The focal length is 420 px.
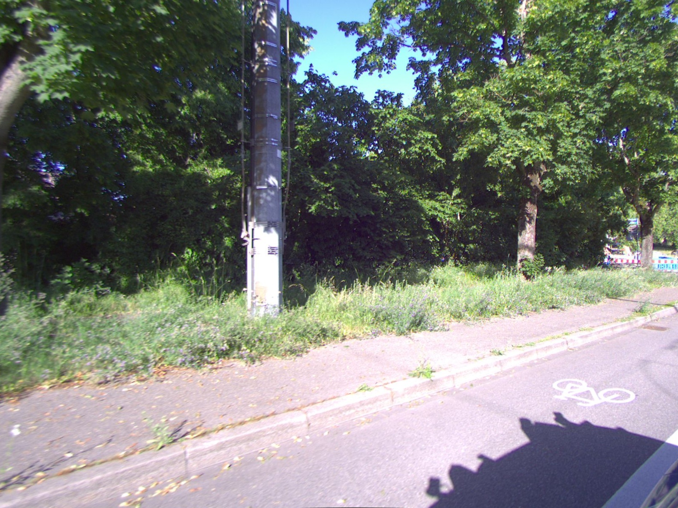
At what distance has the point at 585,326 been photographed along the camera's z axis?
747 cm

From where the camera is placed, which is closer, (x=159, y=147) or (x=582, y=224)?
(x=159, y=147)

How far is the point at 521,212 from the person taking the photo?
40.3 ft

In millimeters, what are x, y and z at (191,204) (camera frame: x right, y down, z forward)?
(-4064, -1325, 11754)

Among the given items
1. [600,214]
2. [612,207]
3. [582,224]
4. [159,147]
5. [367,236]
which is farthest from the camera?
[612,207]

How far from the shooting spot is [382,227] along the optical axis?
14086 mm

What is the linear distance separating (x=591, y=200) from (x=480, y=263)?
1395cm

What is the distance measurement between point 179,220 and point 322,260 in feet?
14.2

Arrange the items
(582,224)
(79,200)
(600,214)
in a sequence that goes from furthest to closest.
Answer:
(600,214) > (582,224) > (79,200)

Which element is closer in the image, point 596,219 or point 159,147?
point 159,147

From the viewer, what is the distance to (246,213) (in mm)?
6584

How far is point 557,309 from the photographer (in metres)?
9.39

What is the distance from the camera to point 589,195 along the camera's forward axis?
918 inches

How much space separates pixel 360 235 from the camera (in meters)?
15.7

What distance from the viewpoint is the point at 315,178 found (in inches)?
429

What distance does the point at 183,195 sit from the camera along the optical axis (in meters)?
12.2

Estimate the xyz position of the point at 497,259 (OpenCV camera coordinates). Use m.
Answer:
(6.75, 0.21, 17.67)

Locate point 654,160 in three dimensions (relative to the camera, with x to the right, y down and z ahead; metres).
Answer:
(13.39, -3.83, 17.31)

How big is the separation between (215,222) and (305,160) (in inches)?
117

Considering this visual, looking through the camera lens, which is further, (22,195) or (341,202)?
(341,202)

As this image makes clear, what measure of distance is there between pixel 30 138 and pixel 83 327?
5458mm

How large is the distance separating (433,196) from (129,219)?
36.7ft

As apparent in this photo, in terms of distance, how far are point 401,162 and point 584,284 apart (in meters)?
7.69
